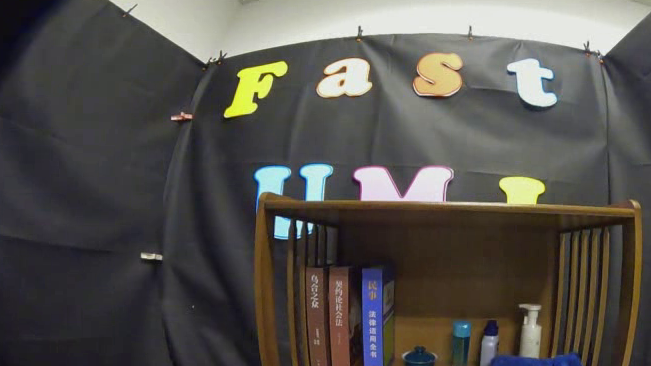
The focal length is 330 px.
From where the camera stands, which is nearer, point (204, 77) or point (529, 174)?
point (529, 174)

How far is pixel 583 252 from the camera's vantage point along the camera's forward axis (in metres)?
0.457

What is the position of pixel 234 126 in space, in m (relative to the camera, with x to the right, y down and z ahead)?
(-0.433, -0.305, 1.464)

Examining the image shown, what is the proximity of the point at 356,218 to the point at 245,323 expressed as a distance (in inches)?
33.72

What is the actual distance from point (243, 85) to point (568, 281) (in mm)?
1645

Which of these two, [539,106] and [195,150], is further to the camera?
[195,150]

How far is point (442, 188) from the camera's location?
1074 mm

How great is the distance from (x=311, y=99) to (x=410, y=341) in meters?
1.168

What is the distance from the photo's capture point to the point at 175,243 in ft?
4.237

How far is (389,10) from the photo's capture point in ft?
5.628

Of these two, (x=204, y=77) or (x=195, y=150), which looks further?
(x=204, y=77)

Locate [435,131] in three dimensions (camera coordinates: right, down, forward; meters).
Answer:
(0.401, -0.234, 1.189)

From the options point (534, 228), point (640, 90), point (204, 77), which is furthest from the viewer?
point (204, 77)

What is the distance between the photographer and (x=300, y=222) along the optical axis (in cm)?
66.9

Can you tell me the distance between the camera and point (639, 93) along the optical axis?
2.765ft

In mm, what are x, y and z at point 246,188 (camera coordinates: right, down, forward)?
(-323, 13, 1311)

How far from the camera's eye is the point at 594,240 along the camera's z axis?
42.8cm

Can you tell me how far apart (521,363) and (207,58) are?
2.239 m

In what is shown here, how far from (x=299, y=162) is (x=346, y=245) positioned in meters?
0.591

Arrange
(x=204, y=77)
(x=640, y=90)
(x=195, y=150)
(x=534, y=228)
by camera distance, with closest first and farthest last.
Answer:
1. (x=534, y=228)
2. (x=640, y=90)
3. (x=195, y=150)
4. (x=204, y=77)

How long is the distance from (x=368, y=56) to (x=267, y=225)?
50.12 inches

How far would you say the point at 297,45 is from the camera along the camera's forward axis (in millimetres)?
1660

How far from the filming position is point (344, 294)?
57.1cm
